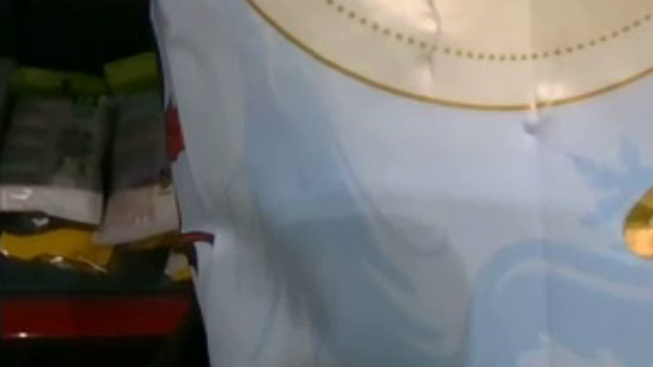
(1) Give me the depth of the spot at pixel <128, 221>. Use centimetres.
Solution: 69.5
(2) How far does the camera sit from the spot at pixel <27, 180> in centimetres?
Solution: 69.9
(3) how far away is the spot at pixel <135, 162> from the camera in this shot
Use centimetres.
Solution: 72.9
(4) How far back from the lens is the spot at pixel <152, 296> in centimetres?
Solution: 70.5
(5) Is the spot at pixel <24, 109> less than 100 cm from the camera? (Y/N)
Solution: Y
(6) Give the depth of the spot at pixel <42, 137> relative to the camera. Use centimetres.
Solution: 73.9
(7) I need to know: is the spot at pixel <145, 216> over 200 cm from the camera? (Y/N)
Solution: N
